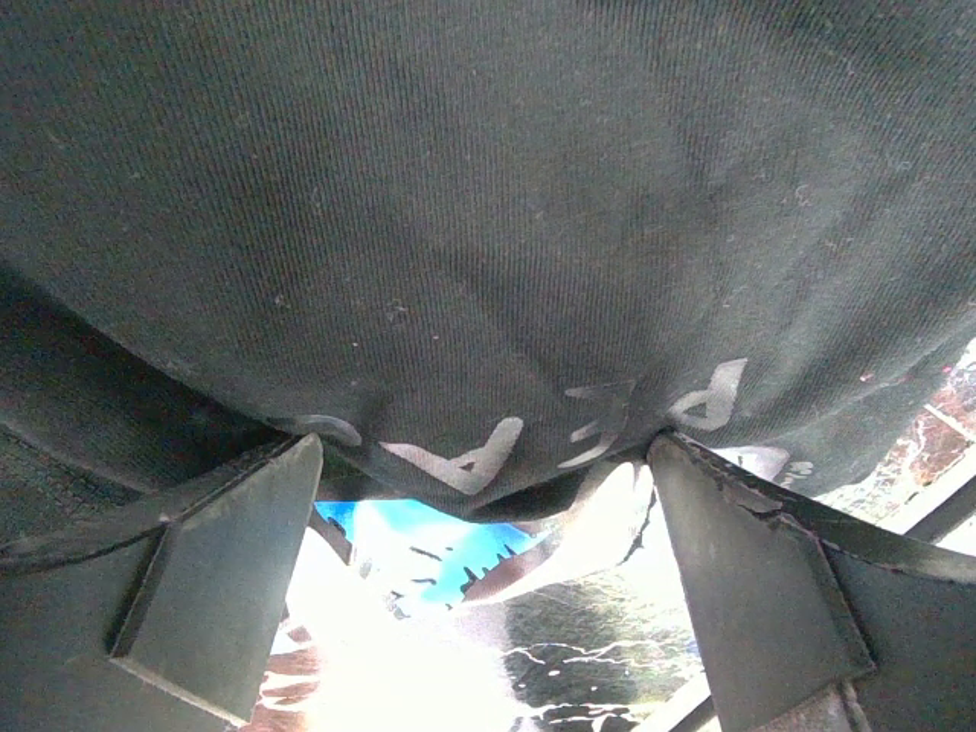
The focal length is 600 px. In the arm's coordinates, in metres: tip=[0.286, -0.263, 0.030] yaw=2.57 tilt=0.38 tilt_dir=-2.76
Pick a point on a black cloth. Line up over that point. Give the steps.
Black cloth: pixel (546, 232)
Going straight down, the gripper lands at: (482, 448)
Error right in the image: about 0.012 m
Error up in the image: about 0.058 m
Image right, in the arm's axes = (cos(yaw), sin(yaw)) = (cos(2.57), sin(2.57)) = (-0.841, 0.541)
Image up, in the arm's axes = (-sin(yaw), cos(yaw)) = (-0.541, -0.841)
Move = error right * image right + error up * image up = 0.012 * (-0.841, 0.541) + 0.058 * (-0.541, -0.841) = (-0.041, -0.042) m
Goal = tip + move = (0.286, -0.263) + (-0.041, -0.042) = (0.245, -0.305) m
Length of the move = sqrt((-0.041)^2 + (-0.042)^2) = 0.059 m
Already lined up (within 0.02 m)? 0.059 >= 0.02, so no
